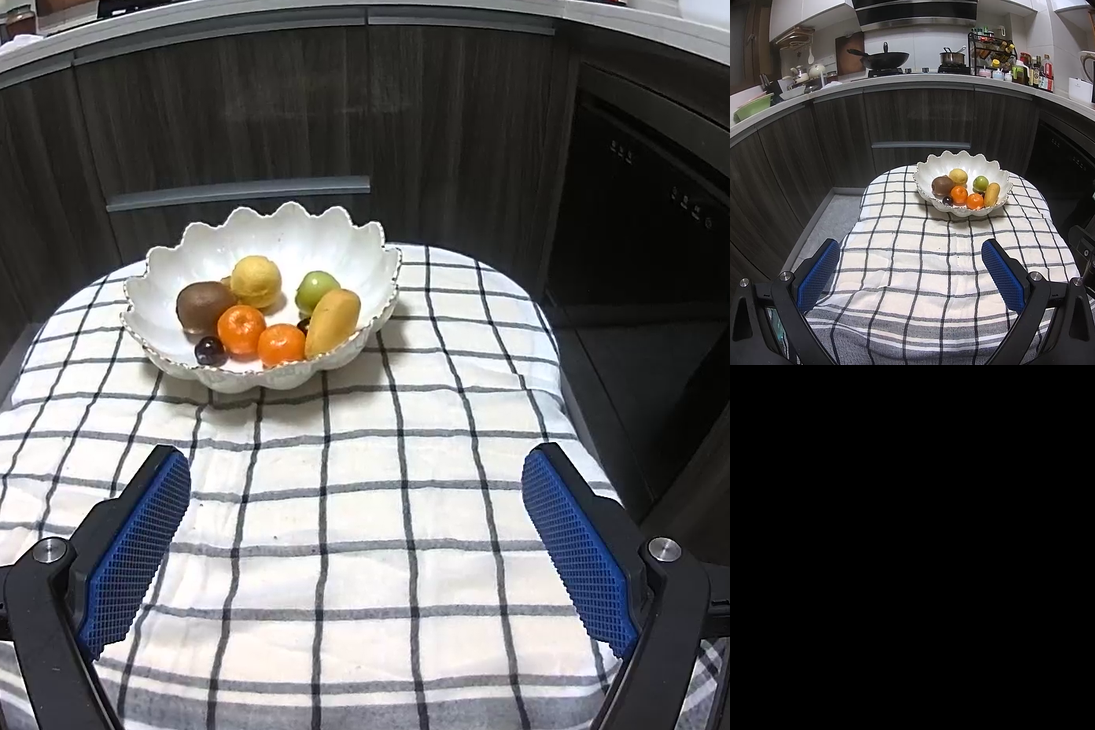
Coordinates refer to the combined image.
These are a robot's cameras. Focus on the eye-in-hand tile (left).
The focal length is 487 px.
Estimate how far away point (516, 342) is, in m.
0.47
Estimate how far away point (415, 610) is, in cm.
27.2
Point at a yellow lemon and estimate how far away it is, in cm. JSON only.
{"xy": [256, 281], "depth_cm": 49.1}
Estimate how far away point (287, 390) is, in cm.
44.1
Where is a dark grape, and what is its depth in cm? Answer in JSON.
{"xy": [208, 351], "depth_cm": 44.7}
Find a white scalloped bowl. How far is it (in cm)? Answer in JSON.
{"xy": [269, 240], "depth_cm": 58.9}
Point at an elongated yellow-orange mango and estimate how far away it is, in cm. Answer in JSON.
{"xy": [333, 318], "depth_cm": 42.5}
